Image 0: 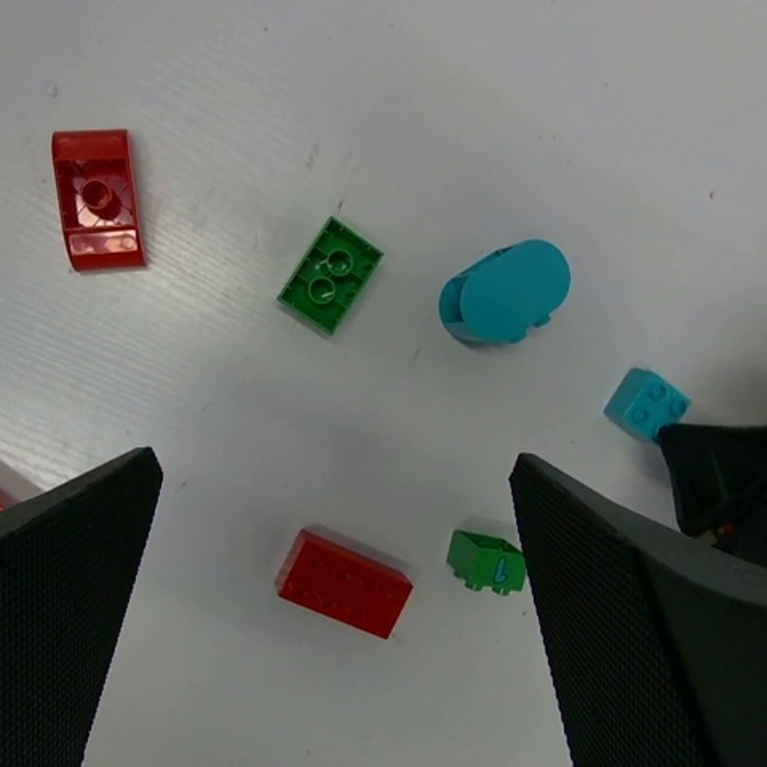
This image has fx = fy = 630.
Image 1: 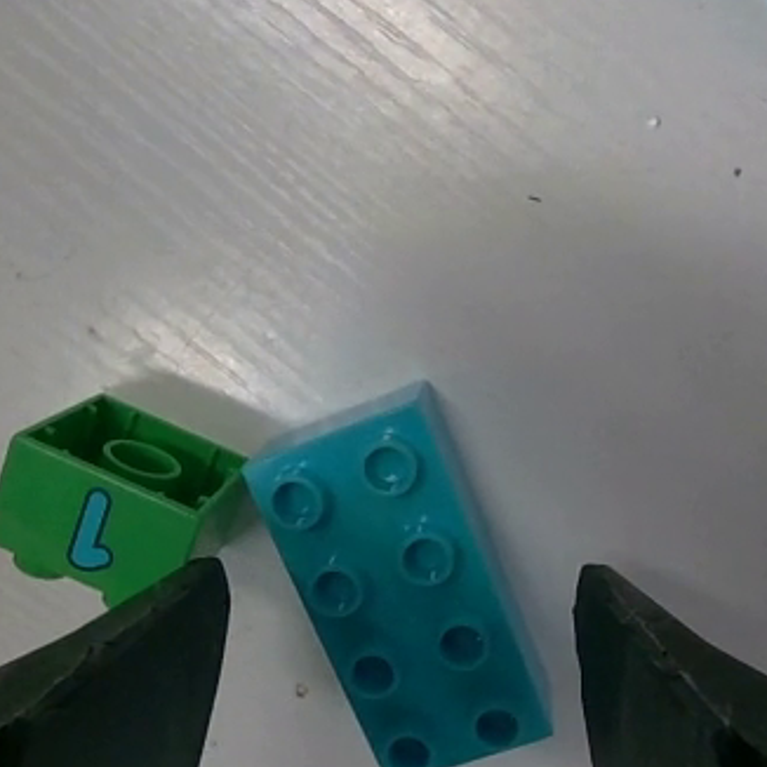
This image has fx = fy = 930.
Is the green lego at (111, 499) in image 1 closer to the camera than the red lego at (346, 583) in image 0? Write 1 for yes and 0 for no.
1

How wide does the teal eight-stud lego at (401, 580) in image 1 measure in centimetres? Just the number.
3.2

